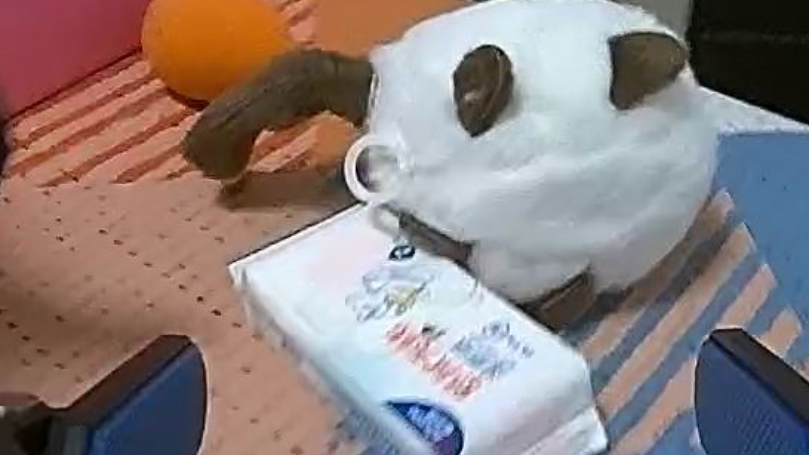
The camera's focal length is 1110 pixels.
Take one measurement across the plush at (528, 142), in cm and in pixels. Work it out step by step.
Physical size ≈ 11.1 cm
Edges: (289, 50), (706, 210)
Apparent size = √((706 − 289)² + (210 − 50)²) = 447 px
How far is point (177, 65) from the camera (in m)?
0.338
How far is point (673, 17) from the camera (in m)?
1.137
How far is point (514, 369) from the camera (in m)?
0.224
